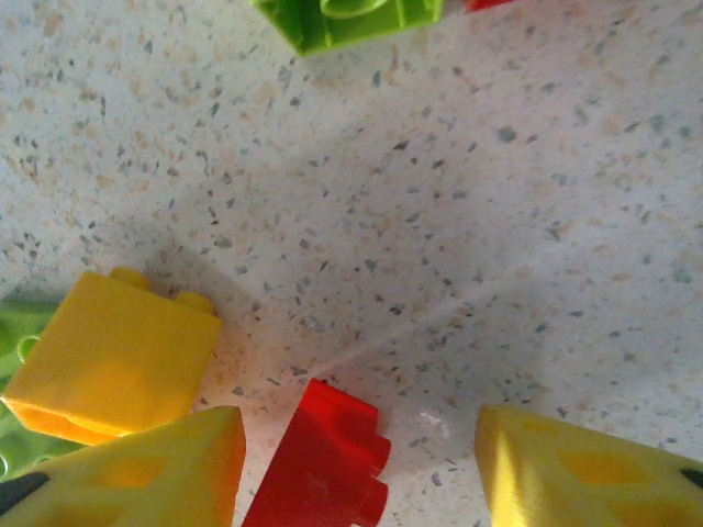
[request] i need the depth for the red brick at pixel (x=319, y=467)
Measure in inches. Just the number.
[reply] 3.3
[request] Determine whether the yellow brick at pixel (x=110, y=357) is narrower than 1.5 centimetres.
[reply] no
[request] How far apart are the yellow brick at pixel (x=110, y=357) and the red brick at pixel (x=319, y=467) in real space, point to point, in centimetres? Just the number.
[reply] 4.7
